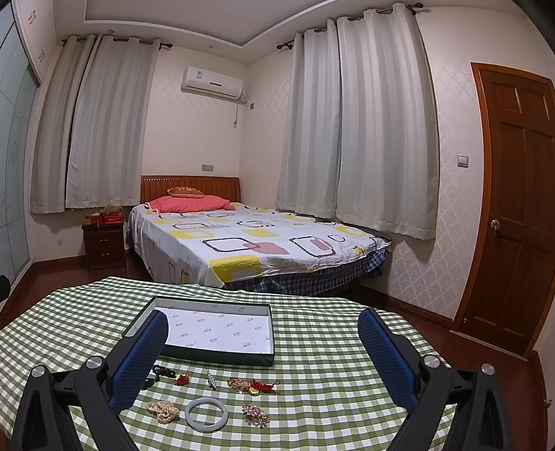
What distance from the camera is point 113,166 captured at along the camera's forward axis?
2090mm

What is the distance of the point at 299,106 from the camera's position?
230.7 cm

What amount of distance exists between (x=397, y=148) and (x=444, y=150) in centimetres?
38.7

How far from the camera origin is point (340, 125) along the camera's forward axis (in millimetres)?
1981

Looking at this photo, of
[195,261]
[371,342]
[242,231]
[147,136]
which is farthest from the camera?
[147,136]

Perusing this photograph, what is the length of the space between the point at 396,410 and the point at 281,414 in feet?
0.698

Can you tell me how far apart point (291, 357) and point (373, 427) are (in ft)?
0.787

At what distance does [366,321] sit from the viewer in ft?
0.331

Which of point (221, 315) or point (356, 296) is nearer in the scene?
point (221, 315)

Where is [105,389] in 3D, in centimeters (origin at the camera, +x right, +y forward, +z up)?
(-5.6, 4.7, -5.3)

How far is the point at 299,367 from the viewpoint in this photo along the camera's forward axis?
41.5 cm

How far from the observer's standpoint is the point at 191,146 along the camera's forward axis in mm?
2808

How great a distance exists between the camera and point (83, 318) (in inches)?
17.17

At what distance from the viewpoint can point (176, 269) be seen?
1.045 m

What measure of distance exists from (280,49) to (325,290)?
3.071 meters

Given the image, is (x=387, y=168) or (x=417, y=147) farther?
(x=387, y=168)

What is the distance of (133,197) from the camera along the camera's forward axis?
2270mm

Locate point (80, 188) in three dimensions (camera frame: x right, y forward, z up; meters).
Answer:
(-2.065, 1.816, 0.462)

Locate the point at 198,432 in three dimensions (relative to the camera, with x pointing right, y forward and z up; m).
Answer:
(-0.113, 0.231, -0.304)

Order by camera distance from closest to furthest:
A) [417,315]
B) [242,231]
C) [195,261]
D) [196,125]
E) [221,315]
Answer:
[221,315]
[195,261]
[242,231]
[417,315]
[196,125]

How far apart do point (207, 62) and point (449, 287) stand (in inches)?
148.88

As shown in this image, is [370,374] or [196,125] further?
[196,125]

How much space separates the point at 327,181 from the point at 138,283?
174.5cm
